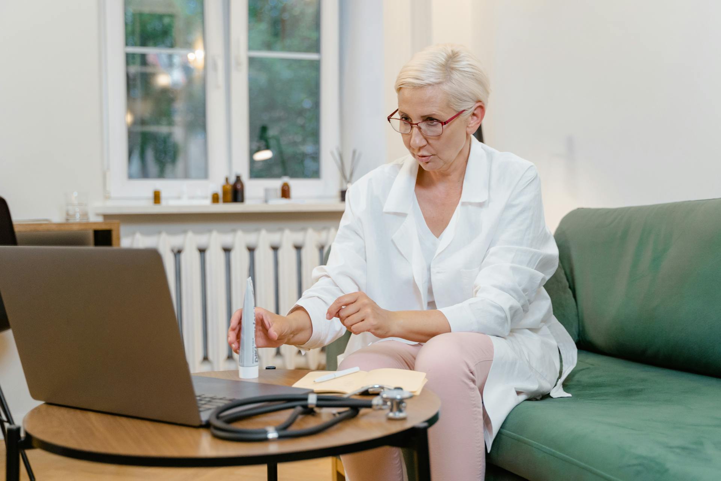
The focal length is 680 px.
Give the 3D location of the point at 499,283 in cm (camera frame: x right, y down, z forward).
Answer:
(30, 9, 146)

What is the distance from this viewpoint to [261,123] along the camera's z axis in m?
3.38

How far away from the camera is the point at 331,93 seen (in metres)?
3.43

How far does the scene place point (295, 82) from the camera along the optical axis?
11.3ft

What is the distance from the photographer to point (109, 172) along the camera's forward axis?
310 cm

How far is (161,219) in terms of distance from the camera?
3.10 m

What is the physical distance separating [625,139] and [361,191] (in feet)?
3.32

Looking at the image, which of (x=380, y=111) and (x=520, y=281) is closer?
(x=520, y=281)

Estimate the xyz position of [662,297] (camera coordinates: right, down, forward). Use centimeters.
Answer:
(73, 14, 164)

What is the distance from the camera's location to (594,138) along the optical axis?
2355 mm

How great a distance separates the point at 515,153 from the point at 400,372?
5.85ft

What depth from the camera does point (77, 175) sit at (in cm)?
295

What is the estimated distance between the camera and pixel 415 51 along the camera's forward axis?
3.08m

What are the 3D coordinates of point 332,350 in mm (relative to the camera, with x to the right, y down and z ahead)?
(-80, 311, 1922)

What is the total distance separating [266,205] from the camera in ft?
10.2

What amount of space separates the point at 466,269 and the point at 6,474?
1.01 m

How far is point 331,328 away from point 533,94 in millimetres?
1611

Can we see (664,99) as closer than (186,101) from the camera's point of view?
Yes

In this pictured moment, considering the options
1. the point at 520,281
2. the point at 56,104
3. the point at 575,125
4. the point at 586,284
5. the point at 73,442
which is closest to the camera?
the point at 73,442

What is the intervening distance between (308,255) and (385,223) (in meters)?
1.56

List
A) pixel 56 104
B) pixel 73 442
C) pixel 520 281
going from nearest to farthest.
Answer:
pixel 73 442 → pixel 520 281 → pixel 56 104

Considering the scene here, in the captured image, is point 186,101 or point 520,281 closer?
point 520,281

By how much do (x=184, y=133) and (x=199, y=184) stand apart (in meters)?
0.25
